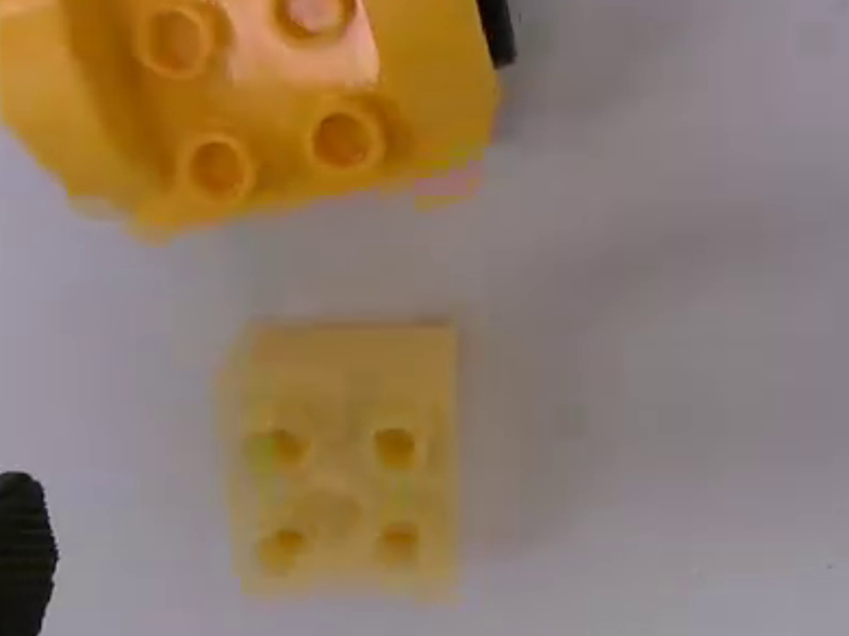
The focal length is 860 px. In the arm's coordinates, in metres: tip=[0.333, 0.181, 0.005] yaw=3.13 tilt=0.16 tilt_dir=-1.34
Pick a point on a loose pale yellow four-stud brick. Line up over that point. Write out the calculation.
Loose pale yellow four-stud brick: at (344, 459)
Spot straight below the gripper: (466, 391)
Error right in the picture: about -0.017 m
Error up in the picture: about -0.008 m
Picture right, in the arm's axes = (cos(yaw), sin(yaw)) = (cos(3.13), sin(3.13)) = (-1.000, 0.012)
Picture up, in the arm's axes = (-sin(yaw), cos(yaw)) = (-0.012, -1.000)
Move = error right * picture right + error up * picture up = -0.017 * (-1.000, 0.012) + (-0.008) * (-0.012, -1.000) = (0.017, 0.008) m
New position = tip + move = (0.333, 0.181) + (0.017, 0.008) = (0.350, 0.189) m
Distance to move = sqrt(0.017^2 + 0.008^2) = 0.019 m
Lined up before moving (within 0.02 m)? 0.019 < 0.02, so yes
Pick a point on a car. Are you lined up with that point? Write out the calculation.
Car: at (244, 44)
Spot straight below the gripper: (466, 391)
Error right in the picture: about -0.025 m
Error up in the picture: about 0.051 m
Picture right, in the arm's axes = (cos(yaw), sin(yaw)) = (cos(3.13), sin(3.13)) = (-1.000, 0.012)
Picture up, in the arm's axes = (-sin(yaw), cos(yaw)) = (-0.012, -1.000)
Move = error right * picture right + error up * picture up = -0.025 * (-1.000, 0.012) + 0.051 * (-0.012, -1.000) = (0.024, -0.051) m
New position = tip + move = (0.333, 0.181) + (0.024, -0.051) = (0.357, 0.130) m
Distance to move = sqrt(0.024^2 + (-0.051)^2) = 0.056 m
Lined up (within 0.02 m)? 0.056 >= 0.02, so no
